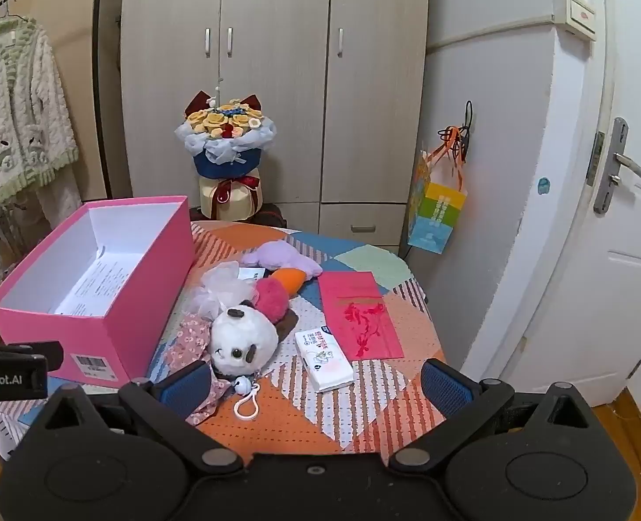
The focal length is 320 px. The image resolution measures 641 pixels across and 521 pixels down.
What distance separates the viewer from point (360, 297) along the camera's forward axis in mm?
461

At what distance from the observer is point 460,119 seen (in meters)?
0.838

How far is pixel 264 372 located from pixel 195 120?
72.2 centimetres

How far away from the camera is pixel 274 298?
382 mm

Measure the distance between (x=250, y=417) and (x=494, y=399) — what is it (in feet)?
0.885

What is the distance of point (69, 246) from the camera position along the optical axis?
1.358 feet

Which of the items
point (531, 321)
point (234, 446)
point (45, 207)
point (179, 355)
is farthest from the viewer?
point (45, 207)

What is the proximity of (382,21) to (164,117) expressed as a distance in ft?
2.632

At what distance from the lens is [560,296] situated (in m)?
0.636

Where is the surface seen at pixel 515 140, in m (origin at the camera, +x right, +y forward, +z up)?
(0.421, 0.588, 0.270)

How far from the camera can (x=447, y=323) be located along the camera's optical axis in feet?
2.973

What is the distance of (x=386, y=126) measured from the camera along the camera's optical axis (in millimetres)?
1085

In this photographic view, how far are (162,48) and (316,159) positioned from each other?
68.0cm

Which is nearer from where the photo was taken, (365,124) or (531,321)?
(531,321)

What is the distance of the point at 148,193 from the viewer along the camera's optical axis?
3.500ft

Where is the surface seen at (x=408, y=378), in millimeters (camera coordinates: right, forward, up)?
(102, 347, -133)

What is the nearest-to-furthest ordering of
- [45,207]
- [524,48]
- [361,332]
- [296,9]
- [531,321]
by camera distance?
1. [361,332]
2. [524,48]
3. [531,321]
4. [296,9]
5. [45,207]

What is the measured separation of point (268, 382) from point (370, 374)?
0.376 feet

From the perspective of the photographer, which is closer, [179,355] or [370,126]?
[179,355]

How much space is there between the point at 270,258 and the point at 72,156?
1.022 metres

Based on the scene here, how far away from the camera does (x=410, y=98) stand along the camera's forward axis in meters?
1.040

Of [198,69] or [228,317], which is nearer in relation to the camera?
[228,317]

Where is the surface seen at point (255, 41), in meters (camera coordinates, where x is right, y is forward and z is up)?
(-0.204, 0.871, 0.713)
